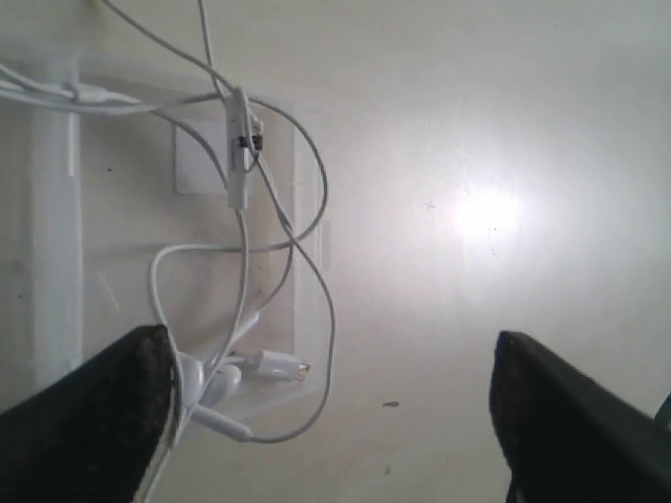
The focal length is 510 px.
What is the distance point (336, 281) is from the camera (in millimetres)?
229

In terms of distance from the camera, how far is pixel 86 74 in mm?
147

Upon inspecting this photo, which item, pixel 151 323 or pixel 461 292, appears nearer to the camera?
pixel 151 323

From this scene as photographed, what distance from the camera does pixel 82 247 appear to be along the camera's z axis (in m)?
0.146

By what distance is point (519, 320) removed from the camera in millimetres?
380

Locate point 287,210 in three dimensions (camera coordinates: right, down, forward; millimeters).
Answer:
(-18, -7, 206)

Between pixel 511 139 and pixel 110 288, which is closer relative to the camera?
pixel 110 288

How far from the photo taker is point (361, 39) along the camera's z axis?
0.239 m

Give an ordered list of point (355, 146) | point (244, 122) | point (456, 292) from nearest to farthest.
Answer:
point (244, 122) → point (355, 146) → point (456, 292)

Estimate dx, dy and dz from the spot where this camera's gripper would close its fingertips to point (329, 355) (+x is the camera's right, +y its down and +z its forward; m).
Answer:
(-0.003, 0.024, 0.107)

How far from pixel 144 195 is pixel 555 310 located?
1.226 feet

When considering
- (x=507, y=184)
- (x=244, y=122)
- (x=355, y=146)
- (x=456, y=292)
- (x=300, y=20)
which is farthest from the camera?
(x=507, y=184)

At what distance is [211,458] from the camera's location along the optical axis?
181 mm

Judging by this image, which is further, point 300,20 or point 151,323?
point 300,20

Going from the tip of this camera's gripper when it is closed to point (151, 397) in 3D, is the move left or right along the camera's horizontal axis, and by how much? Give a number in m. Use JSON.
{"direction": "left", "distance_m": 0.039}

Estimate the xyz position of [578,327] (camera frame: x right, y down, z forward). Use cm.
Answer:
(22.4, 9.1, 47.7)

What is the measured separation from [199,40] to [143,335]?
0.358 ft

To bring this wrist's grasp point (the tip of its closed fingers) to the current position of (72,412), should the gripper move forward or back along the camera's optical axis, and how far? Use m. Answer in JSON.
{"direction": "back", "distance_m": 0.041}

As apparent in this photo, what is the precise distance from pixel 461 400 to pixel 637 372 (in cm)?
46.1

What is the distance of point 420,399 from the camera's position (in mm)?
283

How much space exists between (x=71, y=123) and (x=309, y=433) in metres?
0.151

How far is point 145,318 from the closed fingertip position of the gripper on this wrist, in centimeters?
7.3

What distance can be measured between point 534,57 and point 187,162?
0.316 metres

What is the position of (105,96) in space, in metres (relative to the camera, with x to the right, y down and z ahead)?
(-0.066, -0.038, 0.150)

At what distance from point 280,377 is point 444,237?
141 mm

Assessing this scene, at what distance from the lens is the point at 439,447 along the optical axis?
11.74 inches

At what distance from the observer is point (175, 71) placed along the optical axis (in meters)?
0.168
